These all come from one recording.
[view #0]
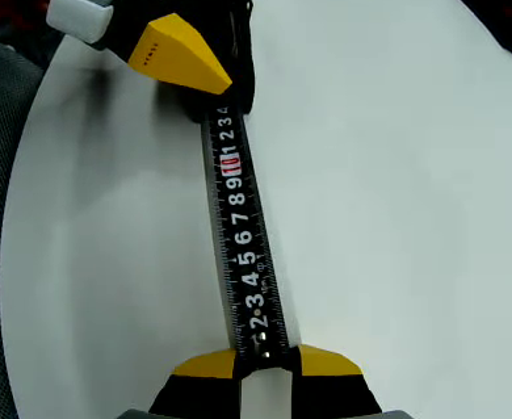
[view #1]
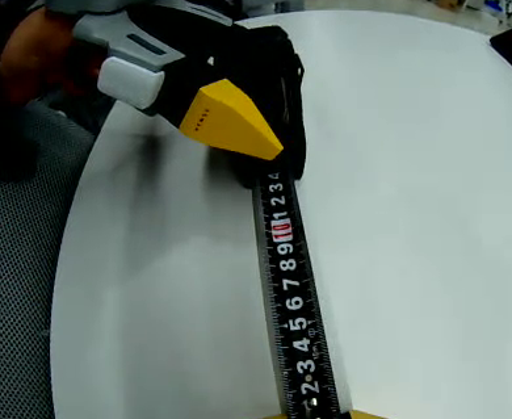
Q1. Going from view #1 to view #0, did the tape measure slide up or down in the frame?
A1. up

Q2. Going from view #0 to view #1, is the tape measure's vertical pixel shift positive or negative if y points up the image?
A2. negative

